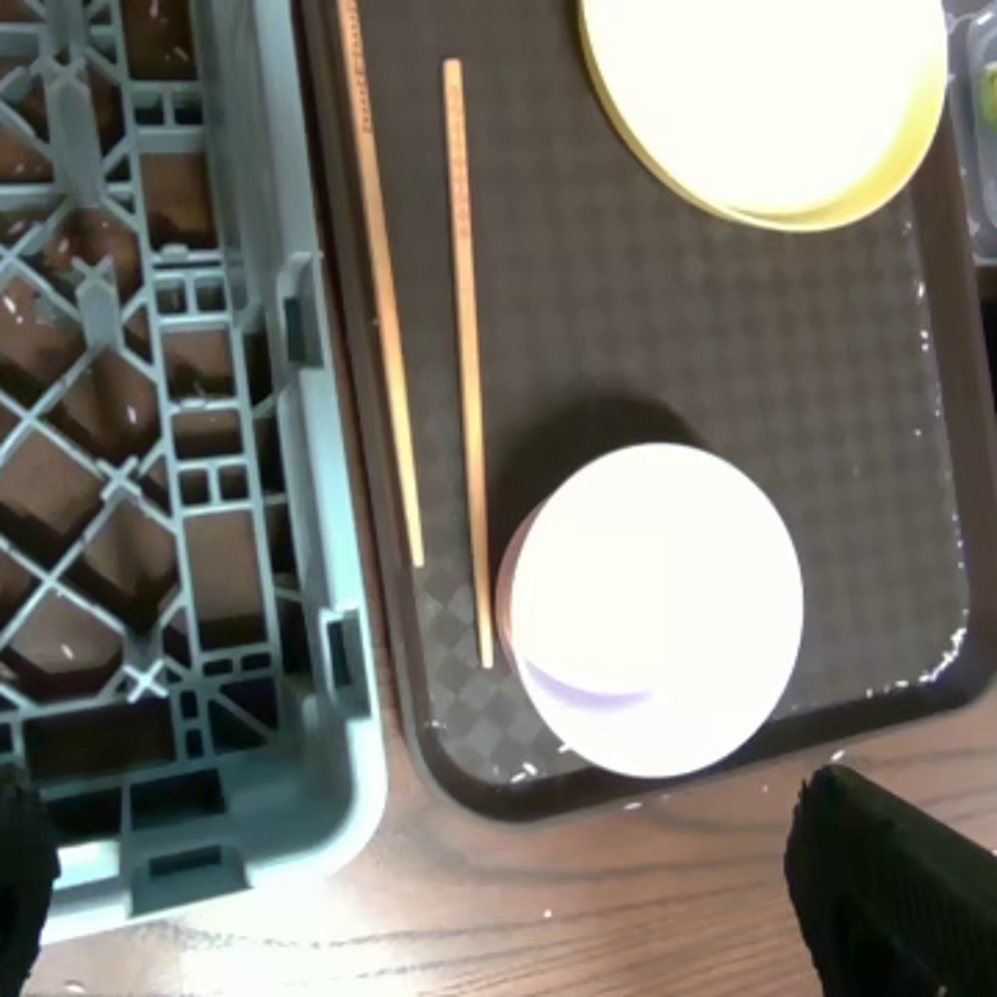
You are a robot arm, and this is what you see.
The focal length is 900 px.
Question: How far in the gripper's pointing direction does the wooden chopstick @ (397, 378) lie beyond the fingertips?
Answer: 25.8 centimetres

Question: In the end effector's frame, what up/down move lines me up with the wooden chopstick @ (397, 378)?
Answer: 3.7 centimetres down

